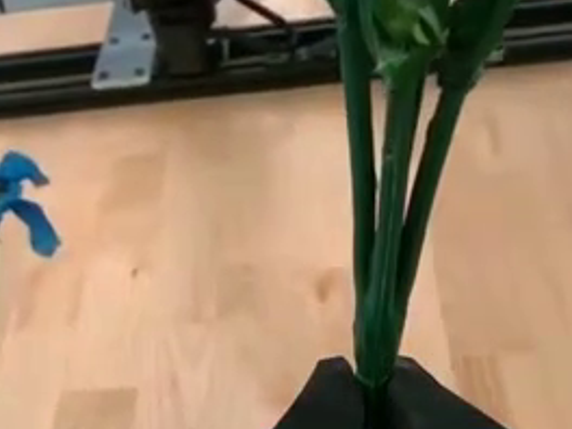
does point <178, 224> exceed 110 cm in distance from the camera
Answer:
No
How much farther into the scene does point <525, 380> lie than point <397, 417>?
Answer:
30.5 cm farther.
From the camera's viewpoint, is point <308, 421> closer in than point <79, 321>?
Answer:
Yes
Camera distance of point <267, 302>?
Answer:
44.9 cm.
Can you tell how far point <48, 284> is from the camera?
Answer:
I'd estimate 48.3 cm.
